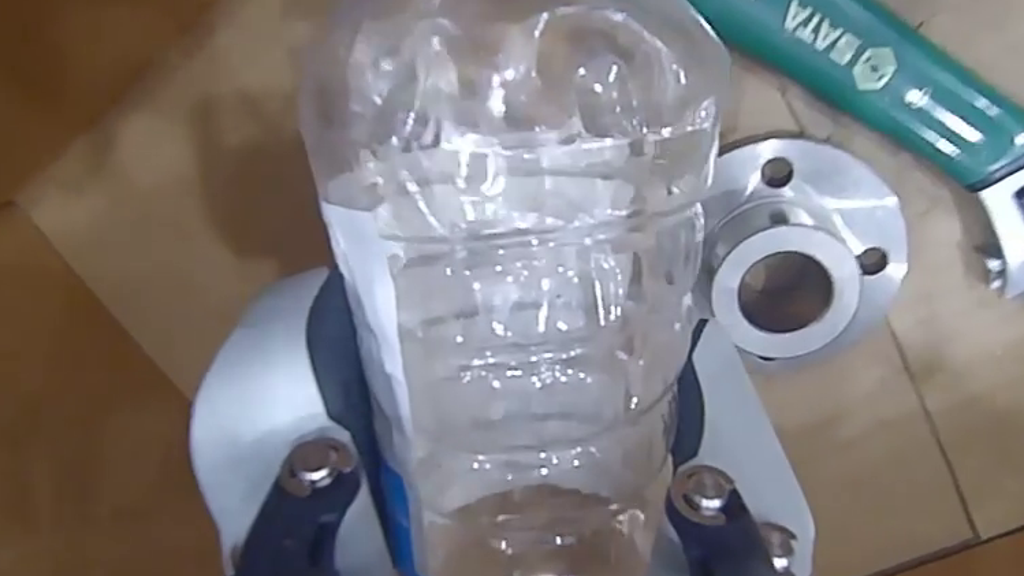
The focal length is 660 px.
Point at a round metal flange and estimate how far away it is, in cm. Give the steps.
Location: (810, 240)
Edge pixels: (803, 138), (803, 363)
Span in pixels = 363 - 138 = 225 px
Real span: about 5.3 cm
Depth = focal length * real span / span in pixels = 660 * 5.3 / 225 = 15.5 cm
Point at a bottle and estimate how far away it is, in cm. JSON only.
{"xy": [542, 401], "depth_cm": 10.1}
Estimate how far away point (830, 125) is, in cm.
14.2
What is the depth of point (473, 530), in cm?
10.7
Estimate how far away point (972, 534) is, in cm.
16.9
